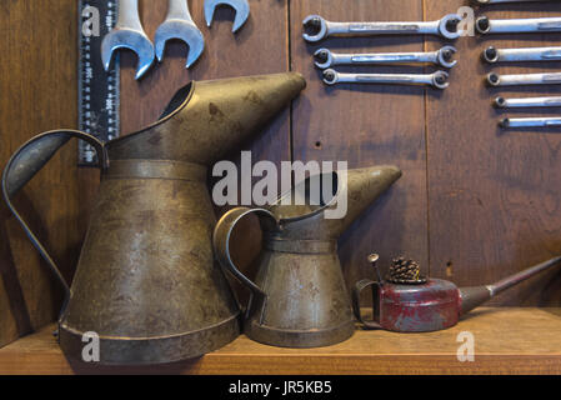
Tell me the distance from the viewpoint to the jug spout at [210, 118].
Somewhere near 633mm.
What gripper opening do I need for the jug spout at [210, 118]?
The jug spout at [210, 118]: about 95mm.
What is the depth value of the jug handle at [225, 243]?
Approximately 590mm.
